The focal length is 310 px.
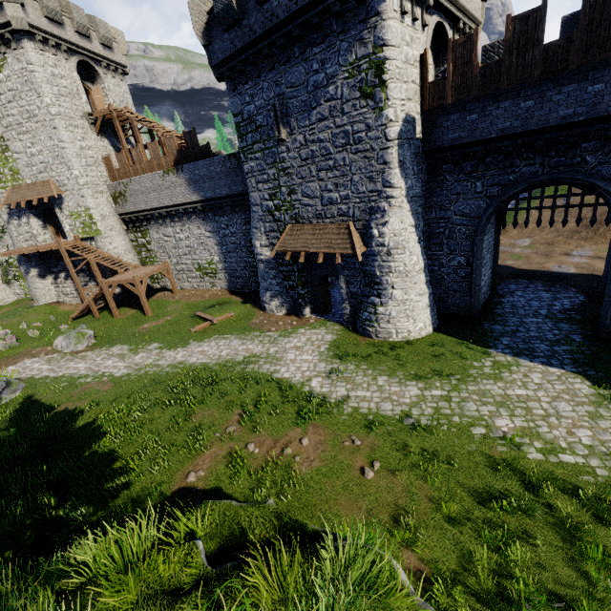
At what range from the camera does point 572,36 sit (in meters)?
9.98

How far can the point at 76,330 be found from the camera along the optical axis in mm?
21109

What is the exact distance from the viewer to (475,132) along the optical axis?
41.9ft

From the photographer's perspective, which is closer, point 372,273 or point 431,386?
point 431,386

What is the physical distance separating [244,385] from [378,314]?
7.22 meters

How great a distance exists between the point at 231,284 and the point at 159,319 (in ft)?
20.3

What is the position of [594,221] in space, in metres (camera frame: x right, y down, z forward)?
(13.21, -3.87, 13.98)

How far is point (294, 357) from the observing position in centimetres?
1527

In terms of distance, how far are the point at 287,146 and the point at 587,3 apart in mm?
11608

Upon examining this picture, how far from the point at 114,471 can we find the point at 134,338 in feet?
39.3

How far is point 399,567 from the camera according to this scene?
12.3 ft

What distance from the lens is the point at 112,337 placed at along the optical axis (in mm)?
21391

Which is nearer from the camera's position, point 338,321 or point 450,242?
point 450,242

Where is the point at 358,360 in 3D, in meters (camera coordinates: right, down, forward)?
(2.45, 2.54, 14.15)

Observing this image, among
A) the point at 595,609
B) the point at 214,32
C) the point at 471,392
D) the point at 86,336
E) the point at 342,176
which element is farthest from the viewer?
the point at 86,336

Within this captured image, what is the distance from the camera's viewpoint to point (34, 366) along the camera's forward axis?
19141mm

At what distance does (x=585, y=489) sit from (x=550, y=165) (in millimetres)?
11401

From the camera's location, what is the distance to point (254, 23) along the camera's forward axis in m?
13.8

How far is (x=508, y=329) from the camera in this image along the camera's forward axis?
14562 millimetres

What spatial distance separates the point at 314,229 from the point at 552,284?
1501cm

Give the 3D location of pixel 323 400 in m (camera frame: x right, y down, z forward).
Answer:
(0.69, 3.72, 11.97)

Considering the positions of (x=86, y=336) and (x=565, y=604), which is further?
(x=86, y=336)

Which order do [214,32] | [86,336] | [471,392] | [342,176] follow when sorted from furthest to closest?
[86,336], [214,32], [342,176], [471,392]
